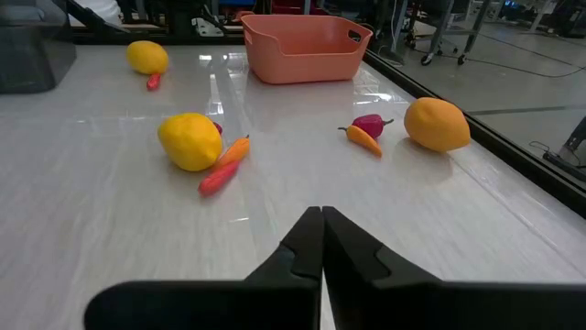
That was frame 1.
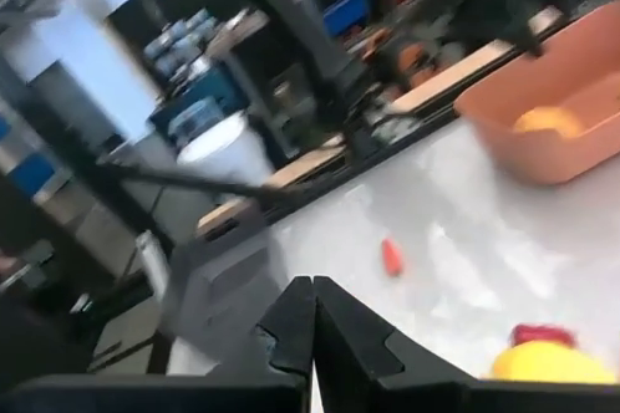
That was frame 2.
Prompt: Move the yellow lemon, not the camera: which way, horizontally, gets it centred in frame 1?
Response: right

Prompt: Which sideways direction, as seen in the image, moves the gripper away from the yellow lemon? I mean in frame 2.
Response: left

